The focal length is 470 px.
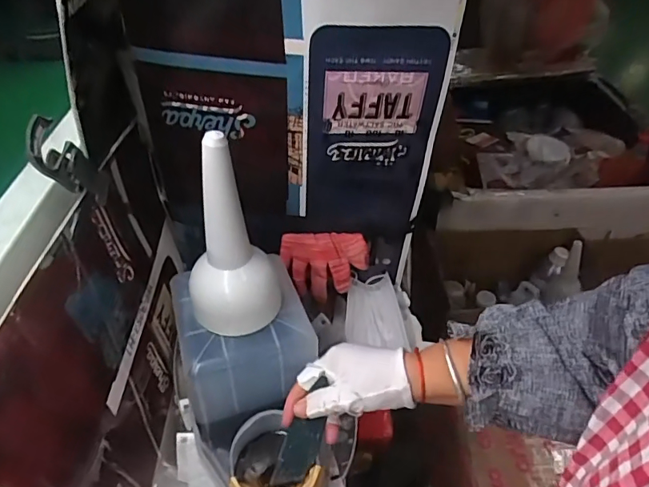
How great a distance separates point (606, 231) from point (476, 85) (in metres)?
0.757

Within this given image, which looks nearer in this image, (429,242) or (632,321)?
(632,321)

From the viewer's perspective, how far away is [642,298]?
0.336 metres

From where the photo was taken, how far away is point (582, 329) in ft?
1.237

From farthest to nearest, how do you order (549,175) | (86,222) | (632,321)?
1. (549,175)
2. (86,222)
3. (632,321)

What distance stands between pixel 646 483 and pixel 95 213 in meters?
0.478

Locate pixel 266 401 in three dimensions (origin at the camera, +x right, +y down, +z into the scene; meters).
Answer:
(-0.060, 0.164, 0.492)

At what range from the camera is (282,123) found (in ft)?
1.710

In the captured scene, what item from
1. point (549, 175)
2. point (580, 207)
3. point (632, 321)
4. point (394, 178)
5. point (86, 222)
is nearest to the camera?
point (632, 321)

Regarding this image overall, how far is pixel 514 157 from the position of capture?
150.7 cm

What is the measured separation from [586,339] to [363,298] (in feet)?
1.150

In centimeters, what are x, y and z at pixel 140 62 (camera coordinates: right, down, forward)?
(-19.3, -19.0, 49.8)

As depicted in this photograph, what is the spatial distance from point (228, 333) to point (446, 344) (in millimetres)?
207

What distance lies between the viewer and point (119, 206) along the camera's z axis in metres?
0.523

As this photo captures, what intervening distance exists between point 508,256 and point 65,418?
1.347 meters

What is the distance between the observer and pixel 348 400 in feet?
1.353

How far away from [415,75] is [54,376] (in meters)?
0.431

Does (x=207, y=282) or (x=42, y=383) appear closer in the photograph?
(x=42, y=383)

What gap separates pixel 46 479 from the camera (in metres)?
0.365

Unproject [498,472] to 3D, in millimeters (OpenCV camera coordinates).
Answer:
(286, 377, 783)

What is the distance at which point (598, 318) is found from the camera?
0.380 metres

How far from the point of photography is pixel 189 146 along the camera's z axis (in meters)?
0.558

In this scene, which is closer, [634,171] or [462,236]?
[462,236]
